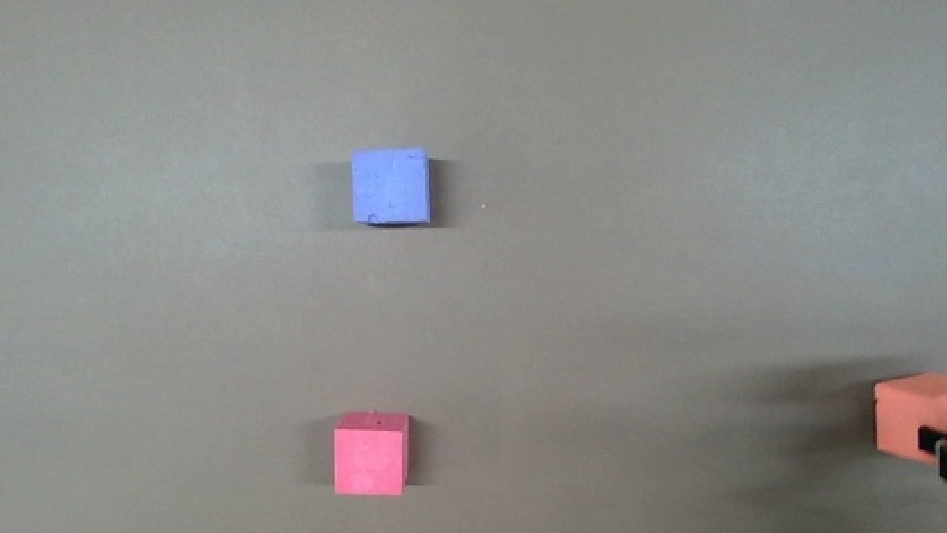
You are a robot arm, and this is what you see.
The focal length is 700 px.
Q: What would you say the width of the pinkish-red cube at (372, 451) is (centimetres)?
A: I'd put it at 6.8 cm.
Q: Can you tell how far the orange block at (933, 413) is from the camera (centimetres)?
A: Around 57.3 cm.
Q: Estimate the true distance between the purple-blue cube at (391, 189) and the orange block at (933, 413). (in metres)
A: About 0.488 m.
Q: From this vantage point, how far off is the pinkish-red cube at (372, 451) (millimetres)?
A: It's about 609 mm away.
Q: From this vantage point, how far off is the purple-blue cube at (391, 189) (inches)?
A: Roughly 22.7 in.
